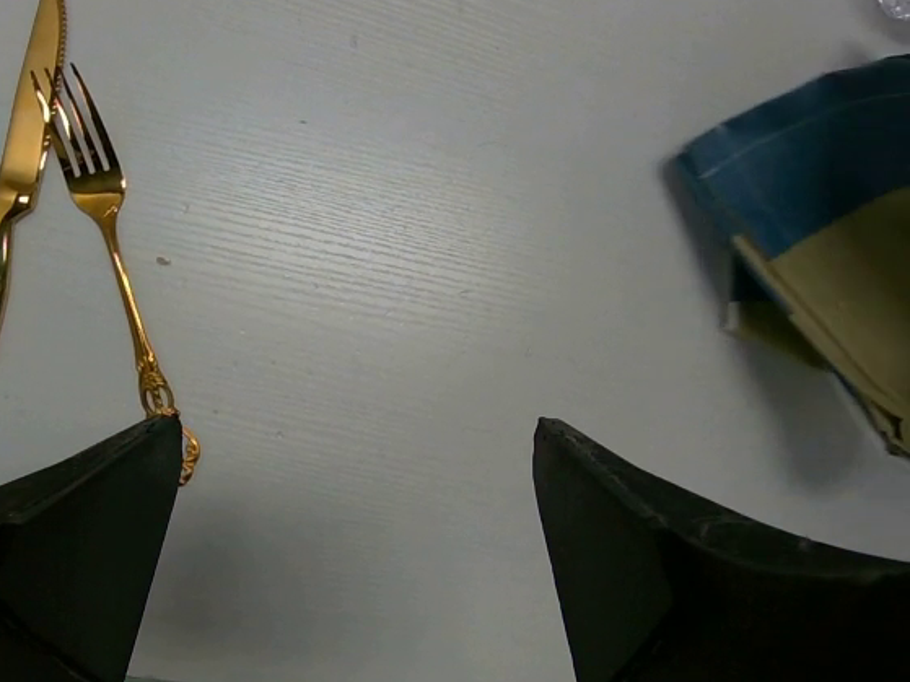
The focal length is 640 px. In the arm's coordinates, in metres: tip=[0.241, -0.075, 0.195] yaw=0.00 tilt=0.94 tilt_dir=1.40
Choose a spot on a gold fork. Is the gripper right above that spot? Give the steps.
Gold fork: at (98, 189)
Where the gripper would land: (285, 403)
Gap right in the image ≈ -0.093 m
Gap up in the image ≈ 0.105 m
Image right, in the arm's axes = (cos(yaw), sin(yaw)) = (cos(0.00), sin(0.00)) = (1.000, 0.000)
Image up, in the arm's axes = (-sin(yaw), cos(yaw)) = (0.000, 1.000)
Move = gap right * image right + gap up * image up = -0.093 * (1.000, 0.000) + 0.105 * (0.000, 1.000) = (-0.093, 0.105) m
New position = tip + move = (0.241, -0.075) + (-0.093, 0.105) = (0.148, 0.030) m
Distance to move = sqrt((-0.093)^2 + 0.105^2) = 0.140 m
Lined up (within 0.02 m)? 0.140 >= 0.02, so no
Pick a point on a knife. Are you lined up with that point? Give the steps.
Knife: at (18, 181)
Where the gripper would land: (285, 403)
Gap right in the image ≈ -0.129 m
Gap up in the image ≈ 0.107 m
Image right, in the arm's axes = (cos(yaw), sin(yaw)) = (cos(0.00), sin(0.00)) = (1.000, 0.000)
Image up, in the arm's axes = (-sin(yaw), cos(yaw)) = (0.000, 1.000)
Move = gap right * image right + gap up * image up = -0.129 * (1.000, 0.000) + 0.107 * (0.000, 1.000) = (-0.129, 0.107) m
New position = tip + move = (0.241, -0.075) + (-0.129, 0.107) = (0.112, 0.032) m
Distance to move = sqrt((-0.129)^2 + 0.107^2) = 0.168 m
Lined up (within 0.02 m)? 0.168 >= 0.02, so no
